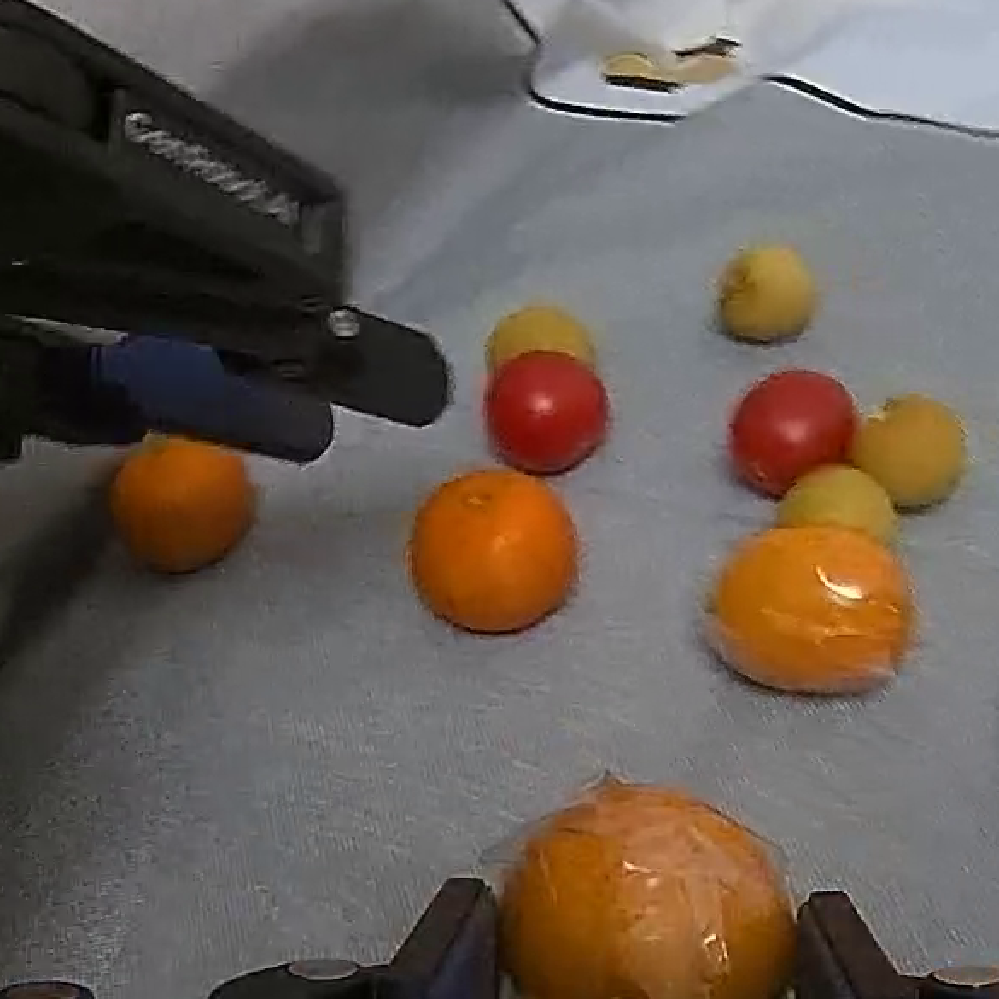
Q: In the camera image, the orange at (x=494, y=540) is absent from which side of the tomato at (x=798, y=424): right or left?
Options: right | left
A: right
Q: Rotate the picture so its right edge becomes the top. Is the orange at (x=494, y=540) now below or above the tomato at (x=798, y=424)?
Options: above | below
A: below
